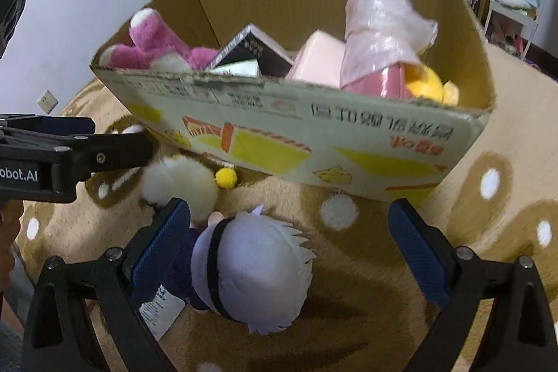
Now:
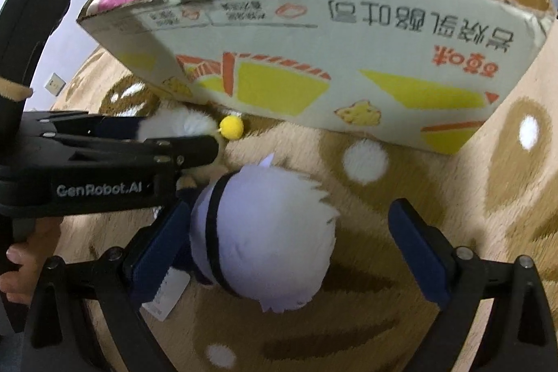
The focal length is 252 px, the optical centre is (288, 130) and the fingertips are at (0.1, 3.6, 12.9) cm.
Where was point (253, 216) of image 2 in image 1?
[246, 254]
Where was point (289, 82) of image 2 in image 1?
[278, 150]
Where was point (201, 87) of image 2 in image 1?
[201, 142]
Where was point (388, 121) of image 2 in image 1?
[357, 182]
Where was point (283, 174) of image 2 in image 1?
[271, 222]
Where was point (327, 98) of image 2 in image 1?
[307, 163]
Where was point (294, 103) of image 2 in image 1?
[281, 165]
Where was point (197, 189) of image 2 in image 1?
[197, 230]
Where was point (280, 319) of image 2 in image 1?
[264, 340]
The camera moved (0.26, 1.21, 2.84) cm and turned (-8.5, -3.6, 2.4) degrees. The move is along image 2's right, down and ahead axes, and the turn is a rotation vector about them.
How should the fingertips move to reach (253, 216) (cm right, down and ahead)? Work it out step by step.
In image 1: (246, 254)
Lens distortion: too large to triangulate
Depth by eye: about 9.7 cm
Right of the camera: about -1.4 cm
Down from the camera: about 3.5 cm
Offset = (right, down, depth) - fingertips = (-1.4, 3.5, 9.7) - (0.1, 3.6, 12.9) = (-1.5, -0.1, -3.2) cm
Between the fingers? maybe
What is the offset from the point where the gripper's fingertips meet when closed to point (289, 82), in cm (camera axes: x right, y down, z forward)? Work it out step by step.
In image 1: (278, 150)
Lens distortion: small
With the camera's turn undone = (278, 150) rotated by (8.5, 3.6, -2.4) degrees = (294, 113)
Parallax in y = 113 - 82 = 31 px
Pixels from centre = 113 - 130 = -17 px
Depth = (focal length * move down - pixels from centre * move ahead) / parallax = (252 * 1.21 - (-17) * 2.84) / 31 = (304.92 - (-48.28)) / 31 = 353.2 / 31 = 11.4 cm
Right of the camera = (x - centre x) * depth / focal length = (289 - 288) * 11.4 / 252 = 0.0 cm
Down from the camera = (y - centre y) * depth / focal length = (82 - 130) * 11.4 / 252 = -2.2 cm
Offset = (right, down, depth) - fingertips = (0.0, -2.2, 11.4) - (0.1, 3.6, 12.9) = (-0.1, -5.8, -1.5) cm
Between the fingers? no
